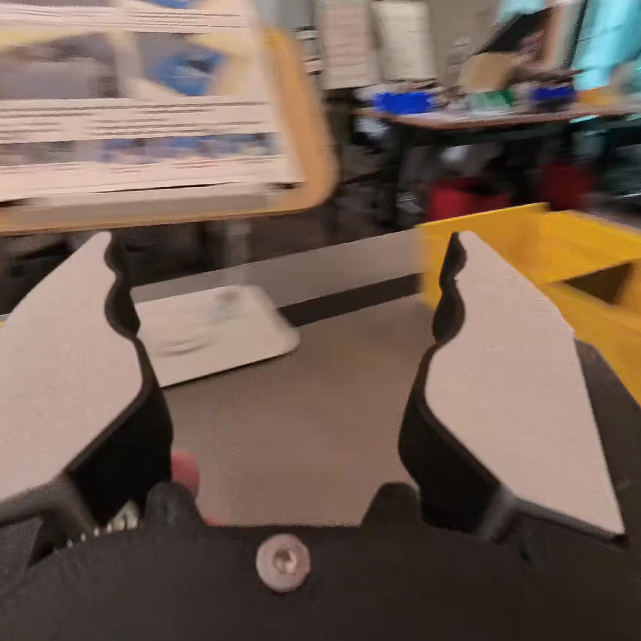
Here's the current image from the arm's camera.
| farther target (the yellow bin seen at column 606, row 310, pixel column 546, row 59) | Pixel column 546, row 59 |
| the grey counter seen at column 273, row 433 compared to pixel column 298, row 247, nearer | The grey counter seen at column 273, row 433 |
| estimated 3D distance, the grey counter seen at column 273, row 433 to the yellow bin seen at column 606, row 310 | 11.4 inches |
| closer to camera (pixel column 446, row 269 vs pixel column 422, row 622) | Pixel column 422, row 622 |
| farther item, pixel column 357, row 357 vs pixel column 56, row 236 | Pixel column 56, row 236 |
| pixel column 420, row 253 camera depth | 27.6 inches |
